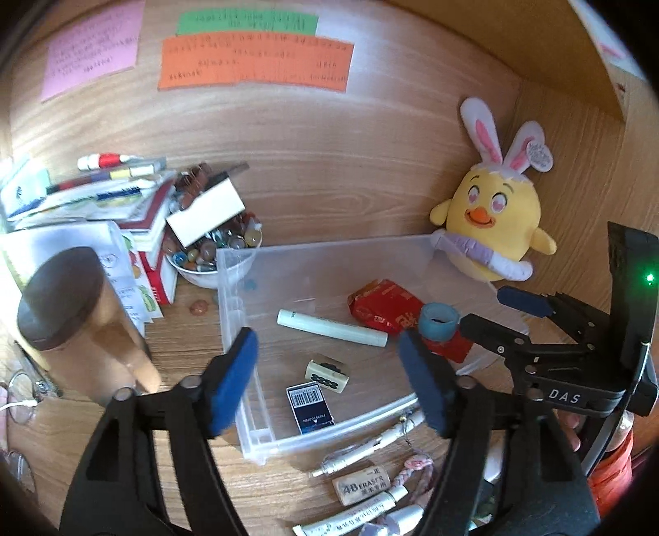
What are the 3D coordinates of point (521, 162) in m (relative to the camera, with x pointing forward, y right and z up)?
(0.277, 0.291, 0.158)

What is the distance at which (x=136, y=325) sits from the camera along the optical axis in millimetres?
199

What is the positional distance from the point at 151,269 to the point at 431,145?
1.265ft

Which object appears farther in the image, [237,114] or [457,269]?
[457,269]

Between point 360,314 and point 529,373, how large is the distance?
17.8 centimetres

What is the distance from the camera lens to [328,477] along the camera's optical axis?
0.465 ft

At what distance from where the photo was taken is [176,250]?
218 millimetres

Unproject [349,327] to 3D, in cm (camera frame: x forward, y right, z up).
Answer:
(23.5, 1.9, -5.8)

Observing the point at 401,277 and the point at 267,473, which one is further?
the point at 401,277

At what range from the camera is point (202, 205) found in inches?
8.13

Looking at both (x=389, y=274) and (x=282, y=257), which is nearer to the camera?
(x=282, y=257)

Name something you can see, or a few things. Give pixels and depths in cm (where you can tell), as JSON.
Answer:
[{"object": "white box", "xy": [206, 212], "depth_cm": 21.1}, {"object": "clear box", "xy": [263, 443]}]

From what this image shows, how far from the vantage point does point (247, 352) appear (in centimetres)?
9.8

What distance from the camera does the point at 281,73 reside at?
20.8 cm

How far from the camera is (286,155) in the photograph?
0.28m

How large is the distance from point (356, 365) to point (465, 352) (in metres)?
0.10

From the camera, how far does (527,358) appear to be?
0.10 metres

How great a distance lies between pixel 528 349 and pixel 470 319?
5.2 centimetres
